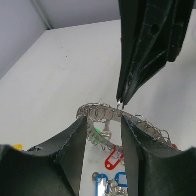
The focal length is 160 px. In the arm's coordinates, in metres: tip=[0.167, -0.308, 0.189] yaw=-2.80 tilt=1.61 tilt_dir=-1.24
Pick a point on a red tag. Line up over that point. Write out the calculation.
Red tag: at (114, 157)
Spot straight below the gripper: (134, 174)
Error right in the picture ≈ -0.033 m
Error up in the picture ≈ 0.033 m
Picture right, in the arm's axes = (cos(yaw), sin(yaw)) = (cos(-2.80), sin(-2.80)) = (-0.942, -0.335)
Picture up, in the arm's axes = (-sin(yaw), cos(yaw)) = (0.335, -0.942)
Move = error right * picture right + error up * picture up = -0.033 * (-0.942, -0.335) + 0.033 * (0.335, -0.942) = (0.042, -0.020) m
Target = tip + move = (0.167, -0.308) + (0.042, -0.020) = (0.209, -0.328) m
Distance to move = sqrt(0.042^2 + (-0.020)^2) = 0.047 m
Lined up before moving (within 0.02 m)? 0.047 >= 0.02, so no
